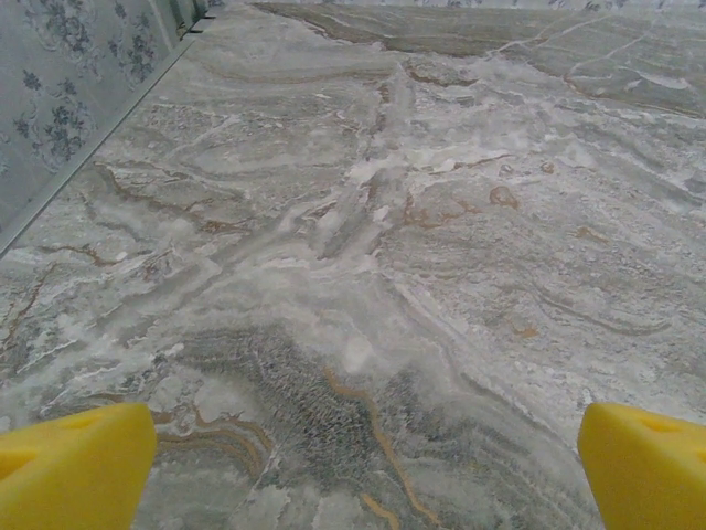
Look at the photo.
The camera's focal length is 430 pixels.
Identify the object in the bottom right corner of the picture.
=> It is a yellow finger of the gripper.
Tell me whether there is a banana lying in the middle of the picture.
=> No, there is no banana in the middle of the picture.
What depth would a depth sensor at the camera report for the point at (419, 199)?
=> 21.7 centimeters.
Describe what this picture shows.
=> A marble-patterned surface in grey, white and brown stretches out beneath two yellow gripper fingers, with a floral-patterned surface at the upper left.
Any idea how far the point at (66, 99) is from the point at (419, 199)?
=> 28.9 centimeters.
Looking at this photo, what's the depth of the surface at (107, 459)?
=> 7.9 centimeters.
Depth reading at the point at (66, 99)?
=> 32.4 centimeters.
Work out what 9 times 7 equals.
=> Nine times seven equals 63.
